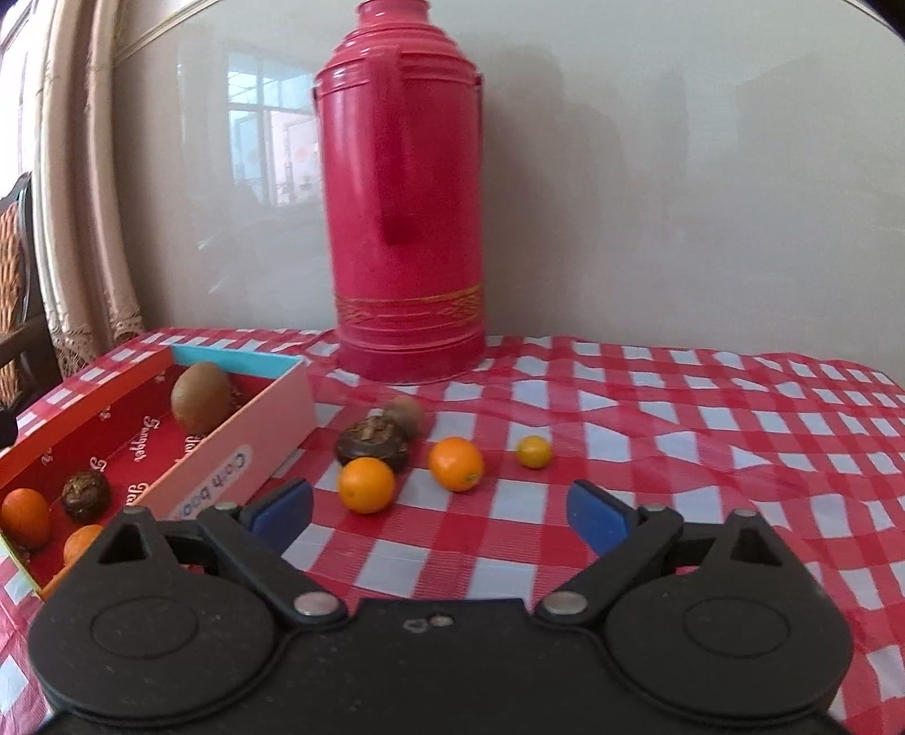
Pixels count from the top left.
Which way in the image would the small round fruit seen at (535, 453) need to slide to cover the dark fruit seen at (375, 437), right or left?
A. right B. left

B

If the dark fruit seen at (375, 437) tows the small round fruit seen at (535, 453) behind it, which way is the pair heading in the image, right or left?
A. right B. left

B

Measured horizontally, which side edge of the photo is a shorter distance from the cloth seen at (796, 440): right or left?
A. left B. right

B

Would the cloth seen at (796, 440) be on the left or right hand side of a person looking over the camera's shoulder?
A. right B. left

A

